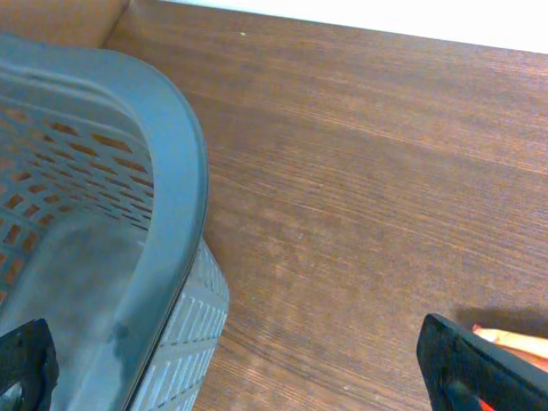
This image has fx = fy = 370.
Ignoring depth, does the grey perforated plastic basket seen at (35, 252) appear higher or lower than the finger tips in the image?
higher

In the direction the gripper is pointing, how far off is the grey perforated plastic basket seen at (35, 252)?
approximately 26.7 cm

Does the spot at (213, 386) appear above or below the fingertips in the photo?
below

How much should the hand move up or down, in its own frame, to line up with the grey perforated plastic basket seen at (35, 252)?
15.0 cm down

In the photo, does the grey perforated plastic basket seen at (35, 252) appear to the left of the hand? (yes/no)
yes

